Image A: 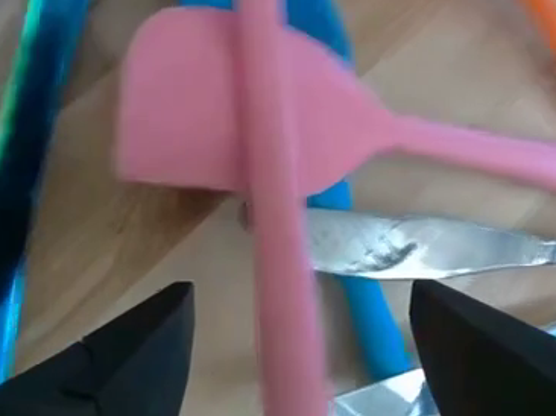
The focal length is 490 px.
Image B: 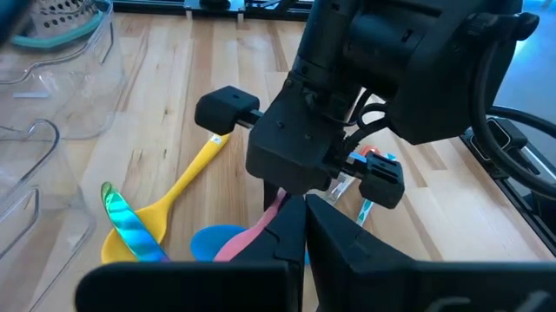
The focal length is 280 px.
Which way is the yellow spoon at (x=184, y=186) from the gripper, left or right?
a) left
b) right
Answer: a
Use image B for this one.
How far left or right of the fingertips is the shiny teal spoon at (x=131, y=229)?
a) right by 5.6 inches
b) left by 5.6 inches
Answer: b
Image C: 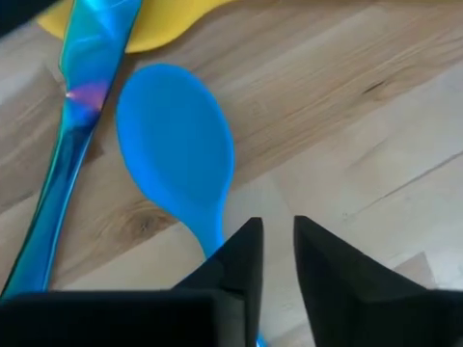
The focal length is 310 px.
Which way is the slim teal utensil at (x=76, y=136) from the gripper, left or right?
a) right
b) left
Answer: b
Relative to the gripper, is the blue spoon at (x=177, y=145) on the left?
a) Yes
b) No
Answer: a
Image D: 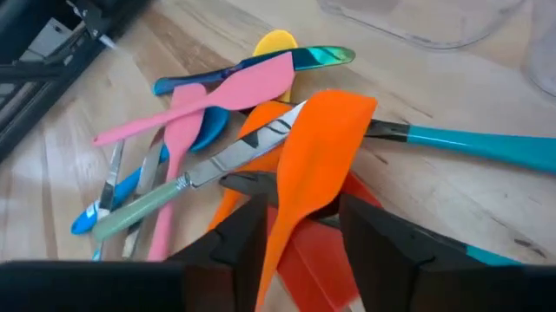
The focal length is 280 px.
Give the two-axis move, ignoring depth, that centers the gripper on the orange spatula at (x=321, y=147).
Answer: right by 0.4 inches, up by 0.4 inches
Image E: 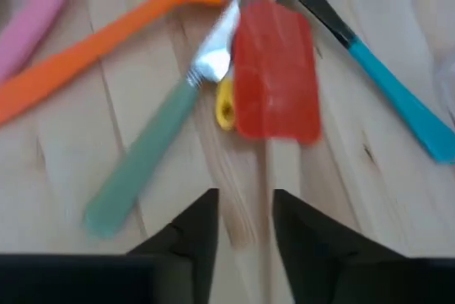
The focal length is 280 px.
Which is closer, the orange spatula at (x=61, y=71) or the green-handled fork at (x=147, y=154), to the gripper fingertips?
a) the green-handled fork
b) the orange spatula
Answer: a
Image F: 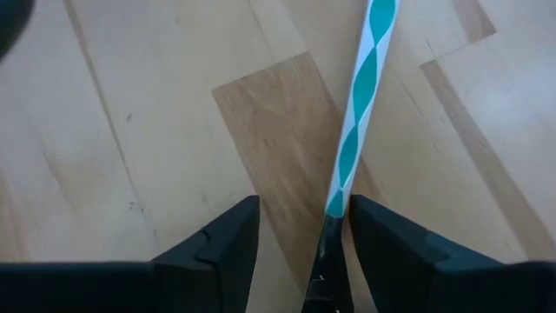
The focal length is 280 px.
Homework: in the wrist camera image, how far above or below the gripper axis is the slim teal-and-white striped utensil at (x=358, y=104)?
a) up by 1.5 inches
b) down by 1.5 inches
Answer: a
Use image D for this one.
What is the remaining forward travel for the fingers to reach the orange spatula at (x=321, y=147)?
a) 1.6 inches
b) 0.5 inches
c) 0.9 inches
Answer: a
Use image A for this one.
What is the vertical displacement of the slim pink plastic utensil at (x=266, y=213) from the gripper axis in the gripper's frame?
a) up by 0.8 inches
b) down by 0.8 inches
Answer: a
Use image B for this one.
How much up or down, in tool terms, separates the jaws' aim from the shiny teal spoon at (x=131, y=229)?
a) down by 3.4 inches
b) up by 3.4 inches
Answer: a
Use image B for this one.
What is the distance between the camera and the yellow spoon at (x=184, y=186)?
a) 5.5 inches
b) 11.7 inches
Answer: b
